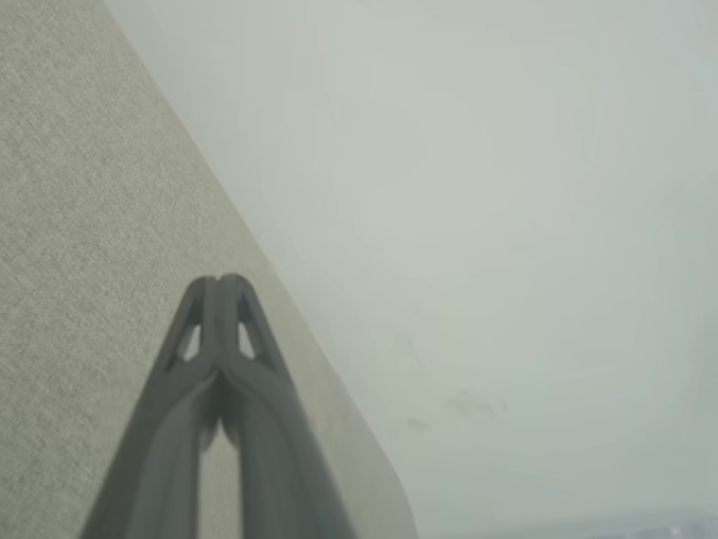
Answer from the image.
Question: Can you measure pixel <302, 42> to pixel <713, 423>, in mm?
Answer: ~950 mm

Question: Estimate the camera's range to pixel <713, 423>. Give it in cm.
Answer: ~101.9 cm

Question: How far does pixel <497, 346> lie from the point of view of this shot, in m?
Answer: ~0.859 m

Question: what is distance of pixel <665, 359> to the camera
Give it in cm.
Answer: ~91.1 cm

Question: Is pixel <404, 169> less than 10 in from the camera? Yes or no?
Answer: no

